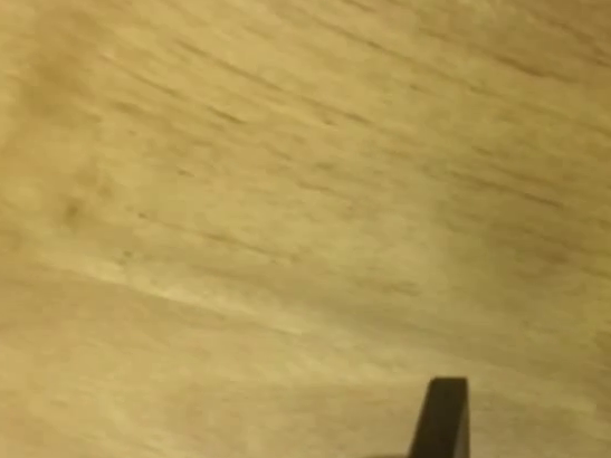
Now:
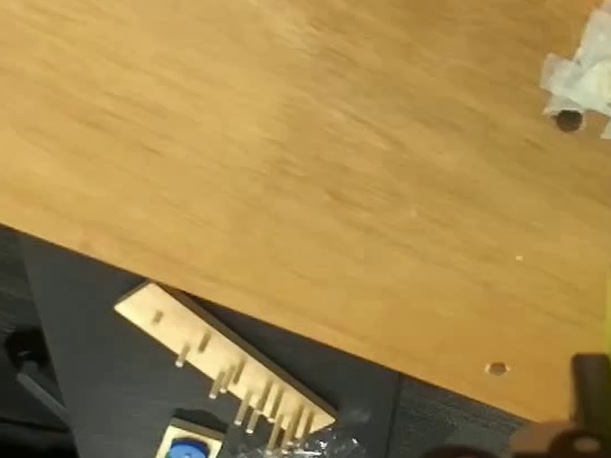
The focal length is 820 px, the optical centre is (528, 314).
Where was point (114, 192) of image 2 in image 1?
out of view
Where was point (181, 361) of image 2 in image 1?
out of view
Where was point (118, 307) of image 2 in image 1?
out of view
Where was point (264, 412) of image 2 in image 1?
out of view
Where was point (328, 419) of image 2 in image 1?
out of view
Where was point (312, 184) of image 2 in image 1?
out of view
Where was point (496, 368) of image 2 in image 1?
out of view
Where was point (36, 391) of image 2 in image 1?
out of view
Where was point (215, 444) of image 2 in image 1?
out of view
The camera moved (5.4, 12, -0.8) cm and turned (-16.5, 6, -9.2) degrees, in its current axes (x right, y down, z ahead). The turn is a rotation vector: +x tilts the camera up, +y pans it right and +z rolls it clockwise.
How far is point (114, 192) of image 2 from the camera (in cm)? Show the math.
Match in image 1: out of view, so can't triangulate
Depth ~ 30.5 cm
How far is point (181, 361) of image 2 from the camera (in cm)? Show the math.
Match in image 1: out of view, so can't triangulate
Depth ~ 71.7 cm
